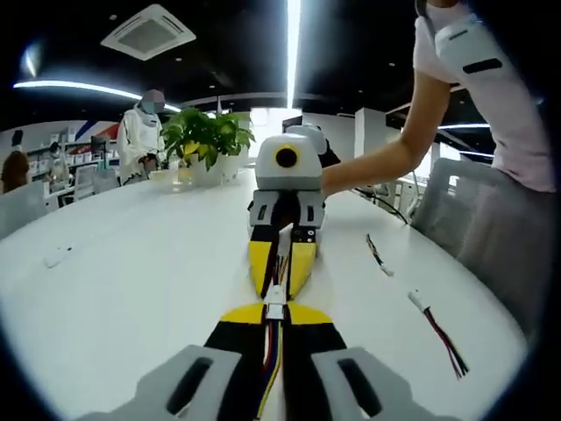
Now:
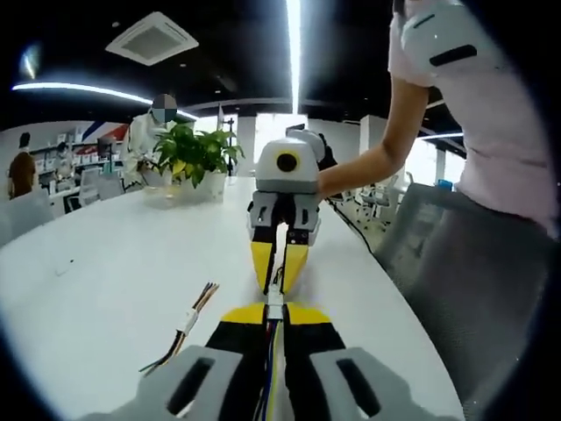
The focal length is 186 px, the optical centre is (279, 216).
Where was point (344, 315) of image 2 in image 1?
[418, 274]
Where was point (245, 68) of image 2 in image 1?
[241, 63]
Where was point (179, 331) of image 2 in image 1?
hidden
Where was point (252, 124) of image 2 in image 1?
[245, 119]
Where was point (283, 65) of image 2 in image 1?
[279, 59]
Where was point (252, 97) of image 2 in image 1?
[246, 92]
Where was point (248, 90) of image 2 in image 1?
[243, 85]
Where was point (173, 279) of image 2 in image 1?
[215, 259]
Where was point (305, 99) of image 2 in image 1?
[300, 93]
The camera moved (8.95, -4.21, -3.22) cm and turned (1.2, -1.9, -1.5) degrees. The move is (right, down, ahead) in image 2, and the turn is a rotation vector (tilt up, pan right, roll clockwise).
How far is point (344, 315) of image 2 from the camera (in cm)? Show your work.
Match in image 1: (418, 274)
Lens distortion: too large to triangulate
Depth ≈ 18.9 cm
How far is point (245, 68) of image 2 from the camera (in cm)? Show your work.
Match in image 1: (241, 63)
Lens distortion: too large to triangulate
Depth ≈ 266.8 cm
